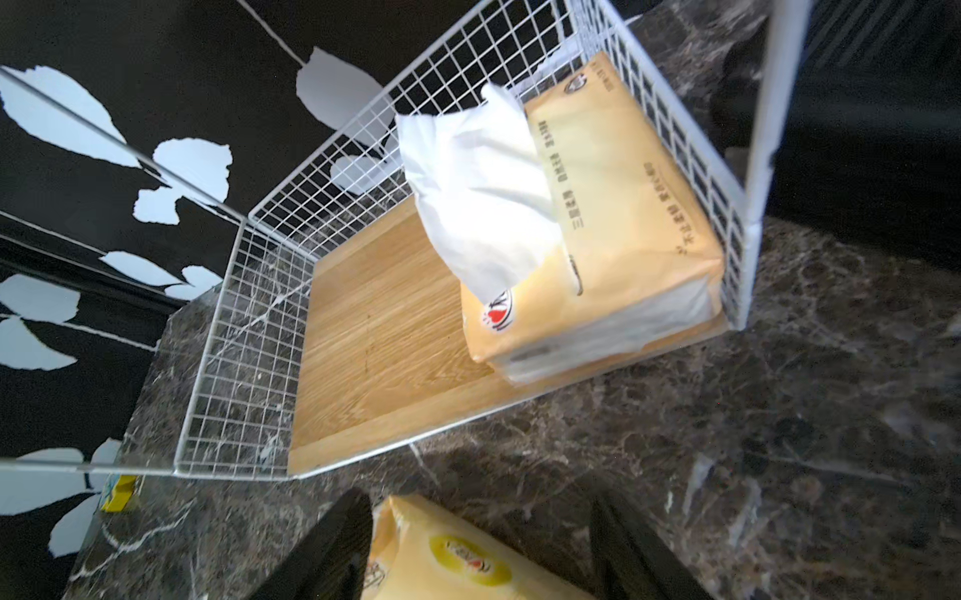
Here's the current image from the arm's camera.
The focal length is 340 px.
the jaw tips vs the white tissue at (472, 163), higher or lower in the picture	lower
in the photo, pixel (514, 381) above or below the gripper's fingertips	above
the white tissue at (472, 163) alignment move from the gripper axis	left 0.1 in, up 2.9 in
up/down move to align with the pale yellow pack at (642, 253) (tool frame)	up 2.1 in
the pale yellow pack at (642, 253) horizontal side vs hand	right
